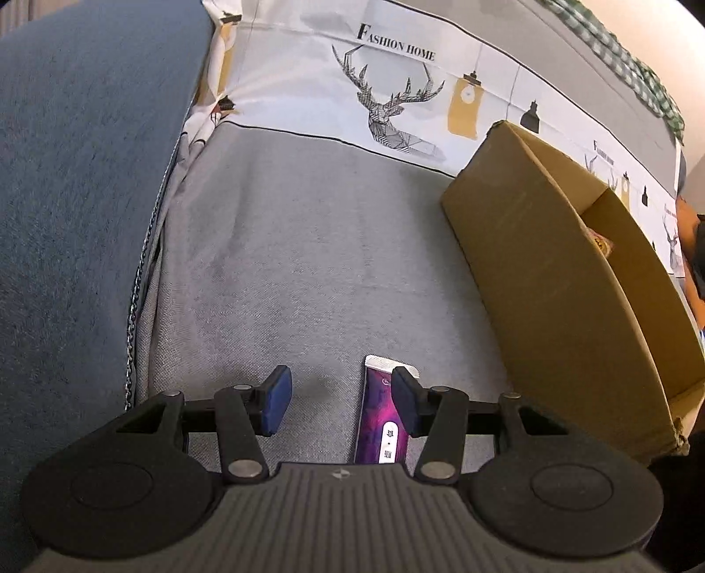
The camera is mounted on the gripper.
1. Report the depth value at pixel <128, 401>. Answer in a sentence.
The depth of pixel <128, 401> is 12.5 centimetres.
2. Give the 3D distance separating pixel <307, 434> and pixel <128, 401>. Answer in a sentence.
A string stretched from pixel <307, 434> to pixel <128, 401> would measure 10.6 centimetres.
3. Distance of pixel <307, 434> from the lens? Answer in a sentence.
The range from the camera to pixel <307, 434> is 18.6 centimetres.
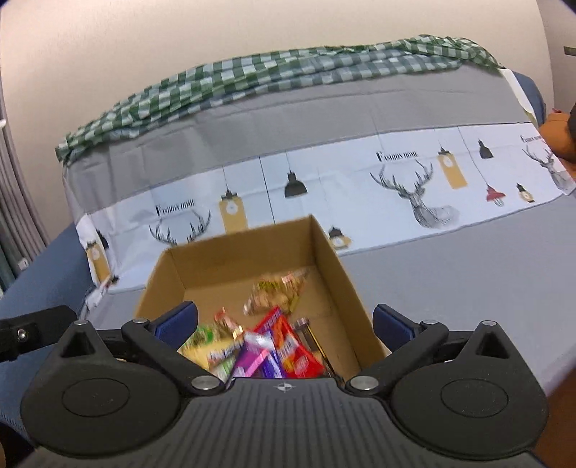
4. Report the depth value at pixel <380, 133>. Answer in a sentence.
The depth of pixel <380, 133> is 66.0 centimetres.
5. Give the 3D distance separating pixel <380, 133> and pixel <202, 30>. Answer in a sentence.
A string stretched from pixel <380, 133> to pixel <202, 30> would measure 65.8 centimetres.
6. Distance of pixel <158, 167> from the lens? Answer in a sentence.
The range from the camera to pixel <158, 167> is 65.0 centimetres.
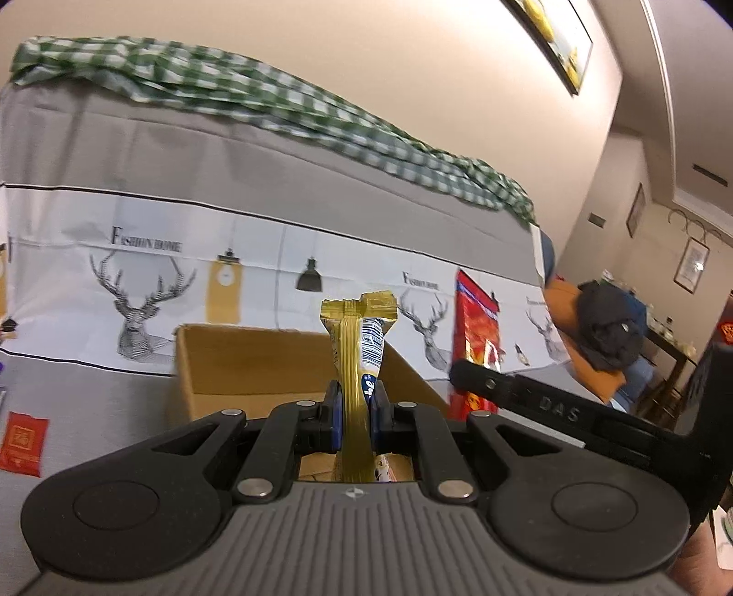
7. Report the depth value at pixel <258, 356>. Answer in a sentence.
The depth of pixel <258, 356> is 39.5 centimetres.
8. Give the 3D distance separating pixel <116, 487> and pixel <108, 433>. Answer in a sentence.
A string stretched from pixel <116, 487> to pixel <108, 433> would measure 34.6 centimetres.
9. Distance of pixel <632, 283> from the lens? Answer in a sentence.
The range from the camera to pixel <632, 283> is 290.1 centimetres.
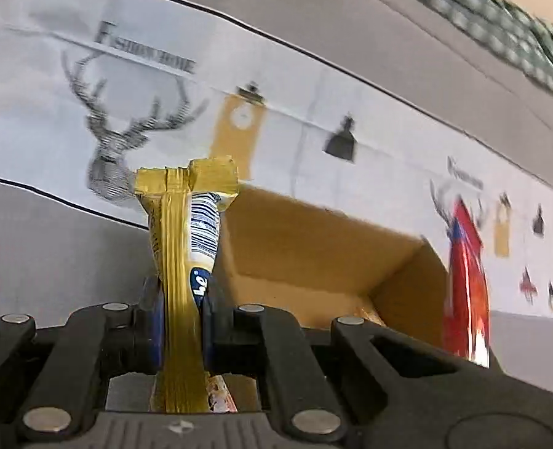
10. Report the depth value at pixel <91, 368>. Answer in a sentence.
The depth of pixel <91, 368> is 7.3 centimetres.
11. Give the 3D distance separating pixel <204, 58> and pixel <91, 368>. Answer in a sentence.
A string stretched from pixel <204, 58> to pixel <91, 368> would measure 53.4 centimetres.
12. Distance of pixel <499, 207> from the lens? Answer in a sentence.
The range from the camera to pixel <499, 207> is 87.8 centimetres.
